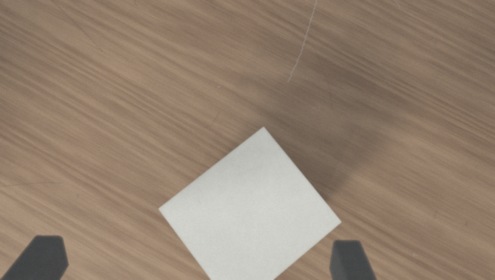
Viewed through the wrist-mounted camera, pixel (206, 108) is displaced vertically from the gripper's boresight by 0.01 meters up.
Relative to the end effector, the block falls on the right.
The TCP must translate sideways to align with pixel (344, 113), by 0.06 meters to the right.
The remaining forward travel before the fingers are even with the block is 0.02 meters.
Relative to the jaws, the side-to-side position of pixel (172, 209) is 0.01 meters to the left.
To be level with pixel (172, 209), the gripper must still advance 0.02 meters.
